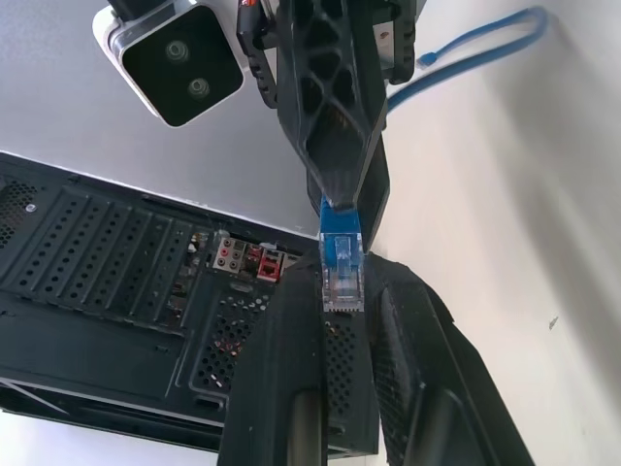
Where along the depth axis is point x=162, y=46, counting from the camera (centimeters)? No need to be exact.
14 centimeters
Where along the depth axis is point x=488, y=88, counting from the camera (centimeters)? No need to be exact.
27 centimeters
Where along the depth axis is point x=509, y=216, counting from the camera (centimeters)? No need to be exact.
22 centimeters
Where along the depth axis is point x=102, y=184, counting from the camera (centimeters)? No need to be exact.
38 centimeters
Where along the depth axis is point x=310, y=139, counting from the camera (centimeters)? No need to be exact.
9 centimeters
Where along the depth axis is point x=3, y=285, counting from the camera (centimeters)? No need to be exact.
31 centimeters
